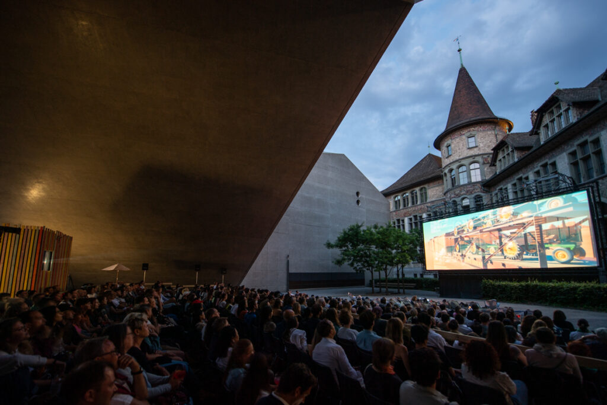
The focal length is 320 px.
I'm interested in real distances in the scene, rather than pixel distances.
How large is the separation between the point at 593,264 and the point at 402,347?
1422 cm

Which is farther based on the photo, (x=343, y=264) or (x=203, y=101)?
(x=343, y=264)

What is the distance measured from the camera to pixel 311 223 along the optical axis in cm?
2553

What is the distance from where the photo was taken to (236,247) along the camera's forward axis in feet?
43.5

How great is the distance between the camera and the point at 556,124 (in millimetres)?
17484

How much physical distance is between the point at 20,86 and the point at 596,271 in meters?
19.8

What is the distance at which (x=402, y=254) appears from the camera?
77.0ft

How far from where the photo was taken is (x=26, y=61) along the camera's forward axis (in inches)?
214

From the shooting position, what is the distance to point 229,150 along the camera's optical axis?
26.3ft

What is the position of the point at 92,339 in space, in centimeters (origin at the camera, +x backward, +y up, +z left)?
(-215, -93, 143)

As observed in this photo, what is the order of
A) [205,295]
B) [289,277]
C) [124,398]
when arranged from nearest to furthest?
[124,398]
[205,295]
[289,277]

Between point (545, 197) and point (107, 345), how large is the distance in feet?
56.5

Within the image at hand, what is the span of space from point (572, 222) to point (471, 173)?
574 inches

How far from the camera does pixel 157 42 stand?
17.3ft

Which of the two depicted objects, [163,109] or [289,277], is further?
[289,277]

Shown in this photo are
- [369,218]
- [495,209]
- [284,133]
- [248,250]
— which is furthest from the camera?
[369,218]

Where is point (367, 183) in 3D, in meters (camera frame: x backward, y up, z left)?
(-31.31, 1.87, -6.33)

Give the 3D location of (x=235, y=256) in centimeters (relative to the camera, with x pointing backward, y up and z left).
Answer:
(-1414, -240, 304)

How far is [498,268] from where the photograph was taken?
16.2 metres

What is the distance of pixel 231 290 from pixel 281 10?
8.92 metres

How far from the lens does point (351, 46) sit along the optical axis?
18.0 feet

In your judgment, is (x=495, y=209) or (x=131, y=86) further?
(x=495, y=209)

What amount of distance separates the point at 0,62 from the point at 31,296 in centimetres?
522
